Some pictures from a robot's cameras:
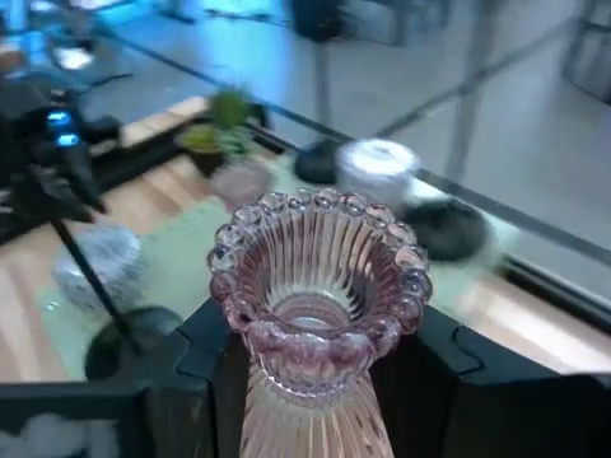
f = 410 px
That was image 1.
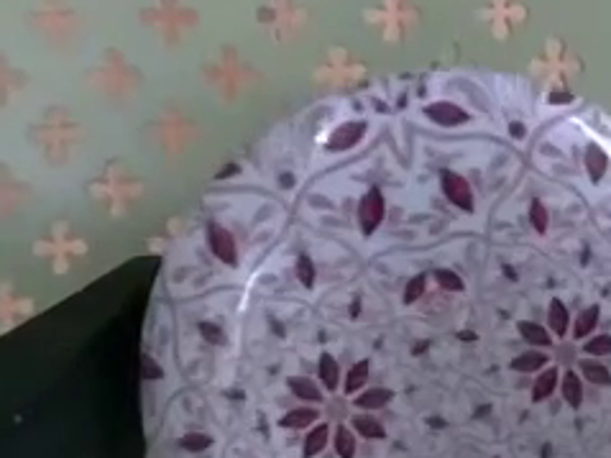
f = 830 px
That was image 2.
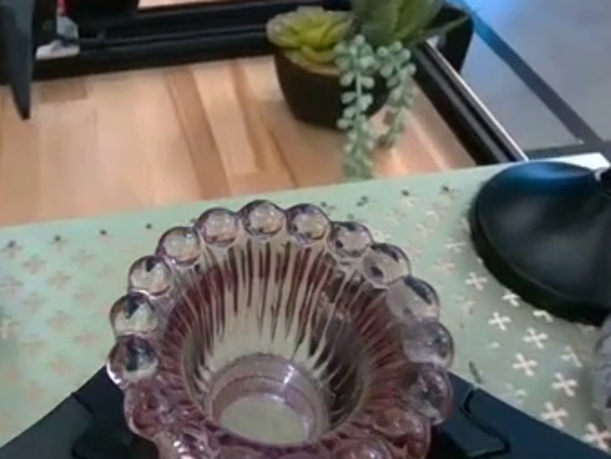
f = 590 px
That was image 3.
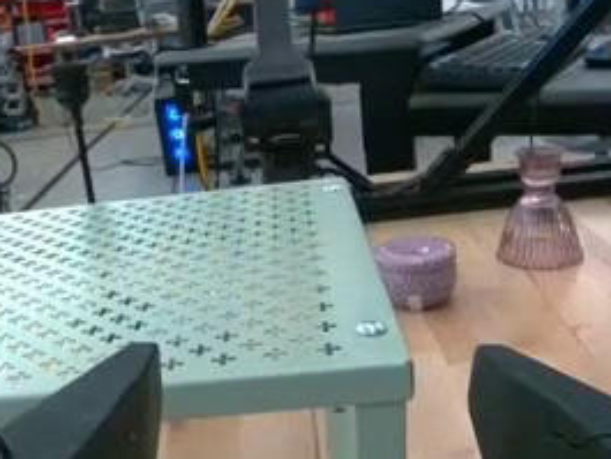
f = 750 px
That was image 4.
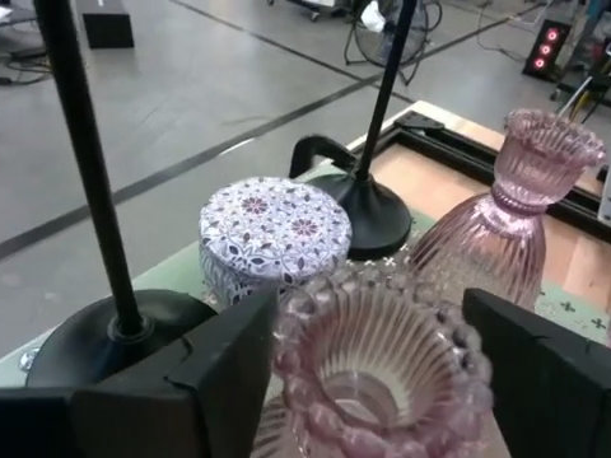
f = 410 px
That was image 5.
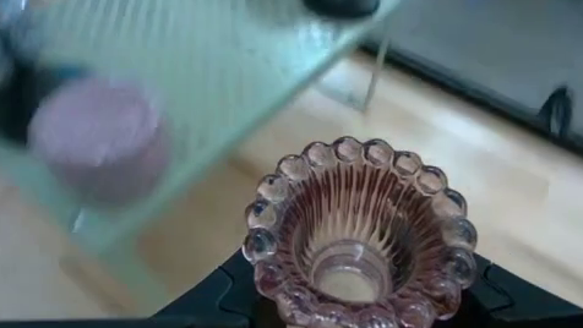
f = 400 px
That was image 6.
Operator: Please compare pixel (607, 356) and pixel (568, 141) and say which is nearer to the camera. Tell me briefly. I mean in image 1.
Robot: Pixel (607, 356), by the look of it.
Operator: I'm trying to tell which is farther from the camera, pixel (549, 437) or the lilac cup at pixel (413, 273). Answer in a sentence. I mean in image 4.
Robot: The more distant is the lilac cup at pixel (413, 273).
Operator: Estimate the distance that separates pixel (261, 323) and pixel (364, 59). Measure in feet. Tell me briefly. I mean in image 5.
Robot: Estimated: 10.1 ft.
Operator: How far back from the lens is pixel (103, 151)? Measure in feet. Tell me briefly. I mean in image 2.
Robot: 0.4 ft, roughly.
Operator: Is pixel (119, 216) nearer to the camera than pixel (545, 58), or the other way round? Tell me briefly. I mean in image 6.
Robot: Pixel (119, 216), I think.
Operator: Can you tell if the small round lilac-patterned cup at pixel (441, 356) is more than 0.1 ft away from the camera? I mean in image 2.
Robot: Yep.
